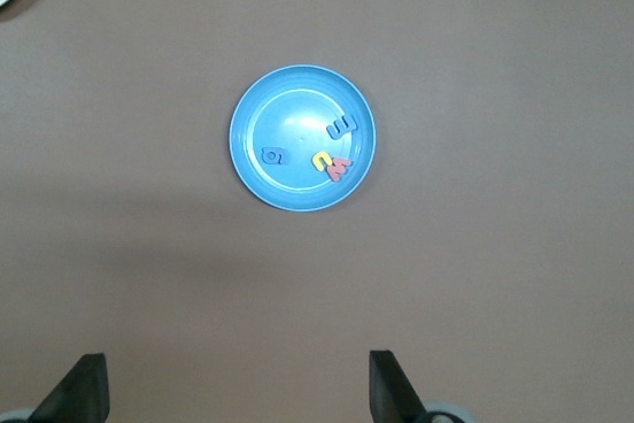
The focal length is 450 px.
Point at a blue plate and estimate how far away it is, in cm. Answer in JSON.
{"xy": [303, 130], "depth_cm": 61.8}
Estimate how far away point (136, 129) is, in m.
0.631
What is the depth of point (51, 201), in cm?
64.6
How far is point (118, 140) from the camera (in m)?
0.633
